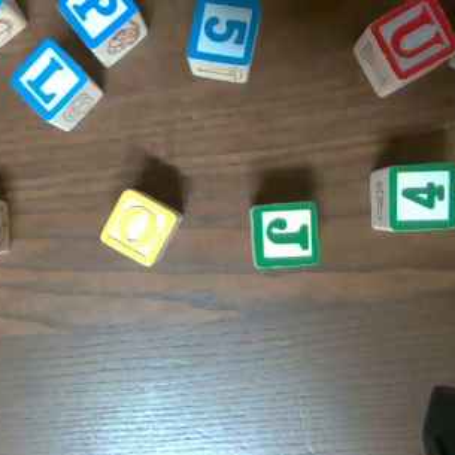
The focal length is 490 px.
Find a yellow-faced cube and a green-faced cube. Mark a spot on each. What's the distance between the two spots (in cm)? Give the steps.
Yellow-faced cube: at (143, 221), depth ≈ 23.9 cm
Green-faced cube: at (415, 193), depth ≈ 22.1 cm
Offset across the image ≈ 12.6 cm
Depth offset = 23.9 - 22.1 = 1.8 cm
Distance = √(offset across the image² + depth offset²) = √(12.6² + 1.8²) = 12.7 cm
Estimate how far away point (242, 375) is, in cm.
27.2
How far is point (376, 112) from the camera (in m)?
0.25
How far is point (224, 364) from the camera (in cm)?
27.2
